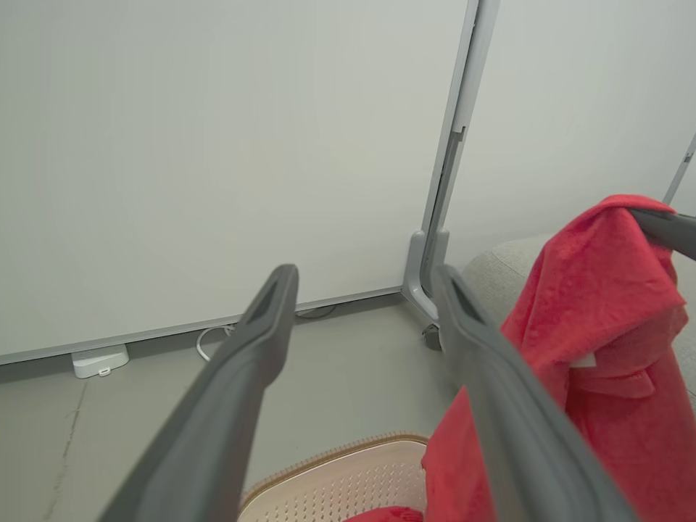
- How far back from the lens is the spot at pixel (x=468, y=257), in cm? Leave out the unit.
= 102.1
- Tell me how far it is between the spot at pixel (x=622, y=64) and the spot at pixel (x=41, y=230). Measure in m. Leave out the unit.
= 1.344
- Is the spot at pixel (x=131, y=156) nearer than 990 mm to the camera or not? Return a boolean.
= true
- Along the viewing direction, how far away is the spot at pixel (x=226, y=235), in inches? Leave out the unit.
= 27.9
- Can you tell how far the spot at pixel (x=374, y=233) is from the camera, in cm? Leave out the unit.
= 85.1
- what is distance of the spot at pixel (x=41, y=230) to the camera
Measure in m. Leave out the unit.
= 0.587
